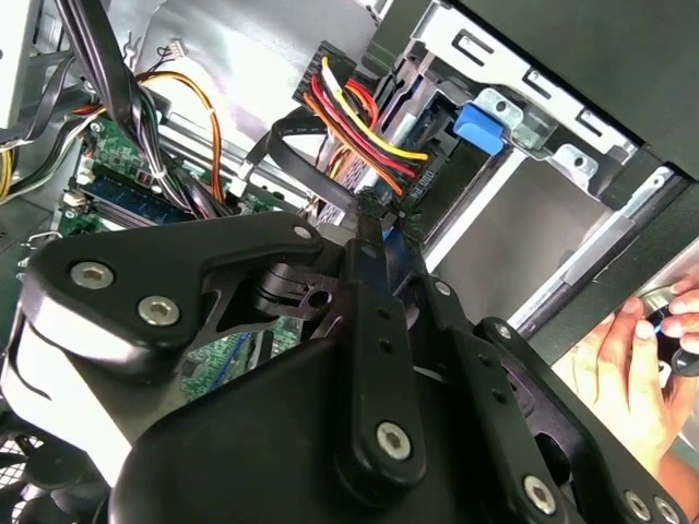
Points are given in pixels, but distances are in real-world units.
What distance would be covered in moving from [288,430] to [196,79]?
10.86 inches

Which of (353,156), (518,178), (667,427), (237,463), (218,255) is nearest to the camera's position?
(237,463)

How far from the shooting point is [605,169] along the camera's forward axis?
147 mm

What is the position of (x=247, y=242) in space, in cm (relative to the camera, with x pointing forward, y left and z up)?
(9.6, 2.2, 0.4)

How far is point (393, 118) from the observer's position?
17.7cm

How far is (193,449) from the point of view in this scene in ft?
0.188

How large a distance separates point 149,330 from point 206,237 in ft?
0.100

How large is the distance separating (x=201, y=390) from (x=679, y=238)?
38.5cm

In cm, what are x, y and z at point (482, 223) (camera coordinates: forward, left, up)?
(27.4, -8.5, 2.3)

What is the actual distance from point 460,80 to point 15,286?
13.21 inches

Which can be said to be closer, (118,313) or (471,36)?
(118,313)

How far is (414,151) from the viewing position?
0.155 meters

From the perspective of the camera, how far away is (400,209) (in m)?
0.159

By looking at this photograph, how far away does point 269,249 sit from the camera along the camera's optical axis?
0.323ft

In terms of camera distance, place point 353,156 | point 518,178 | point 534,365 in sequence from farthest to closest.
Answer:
point 518,178 → point 353,156 → point 534,365

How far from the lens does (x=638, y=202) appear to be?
5.86 inches

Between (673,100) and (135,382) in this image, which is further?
(673,100)

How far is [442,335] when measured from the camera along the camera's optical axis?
0.336 ft

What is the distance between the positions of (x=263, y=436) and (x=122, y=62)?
0.540 feet

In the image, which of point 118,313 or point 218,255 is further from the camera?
point 218,255

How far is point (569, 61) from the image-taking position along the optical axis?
0.122 meters

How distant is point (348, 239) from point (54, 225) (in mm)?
291

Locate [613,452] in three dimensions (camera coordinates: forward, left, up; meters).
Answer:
(0.088, -0.055, -0.040)
